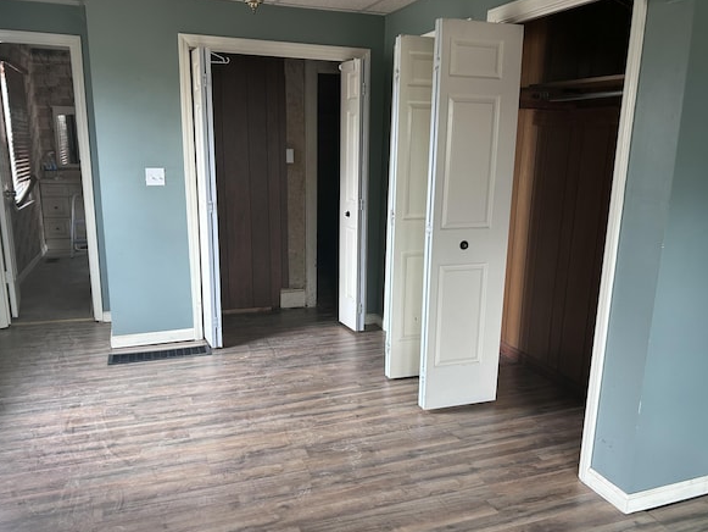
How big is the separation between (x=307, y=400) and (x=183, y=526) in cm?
127

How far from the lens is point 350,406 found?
11.5 ft

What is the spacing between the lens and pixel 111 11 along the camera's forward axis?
3.91 meters

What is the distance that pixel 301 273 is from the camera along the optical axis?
5574 millimetres

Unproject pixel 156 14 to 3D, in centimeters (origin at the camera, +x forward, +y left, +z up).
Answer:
(401, 138, 176)

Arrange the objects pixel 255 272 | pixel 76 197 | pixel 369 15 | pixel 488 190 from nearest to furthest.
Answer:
pixel 488 190
pixel 369 15
pixel 255 272
pixel 76 197

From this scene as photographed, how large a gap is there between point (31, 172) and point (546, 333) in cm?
684

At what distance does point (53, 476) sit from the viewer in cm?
274

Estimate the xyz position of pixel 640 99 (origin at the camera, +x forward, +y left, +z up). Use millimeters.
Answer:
(2303, -1167, 678)

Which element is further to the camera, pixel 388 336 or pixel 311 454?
pixel 388 336

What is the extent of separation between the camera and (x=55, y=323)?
4.94 metres

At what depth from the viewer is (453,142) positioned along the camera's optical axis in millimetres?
3101

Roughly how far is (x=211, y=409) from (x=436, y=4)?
10.0ft

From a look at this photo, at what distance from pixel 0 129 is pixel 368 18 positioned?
351cm

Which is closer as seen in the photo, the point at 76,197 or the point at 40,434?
the point at 40,434

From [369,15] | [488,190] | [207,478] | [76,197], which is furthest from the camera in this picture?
[76,197]

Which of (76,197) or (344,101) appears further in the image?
(76,197)

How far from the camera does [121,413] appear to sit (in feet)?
11.1

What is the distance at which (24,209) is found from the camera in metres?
6.71

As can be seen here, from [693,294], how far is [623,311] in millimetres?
284

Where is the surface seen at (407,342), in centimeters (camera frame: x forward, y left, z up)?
(388, -37, -52)

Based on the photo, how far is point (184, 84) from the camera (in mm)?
4148

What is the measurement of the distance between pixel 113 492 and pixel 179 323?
1.97 metres
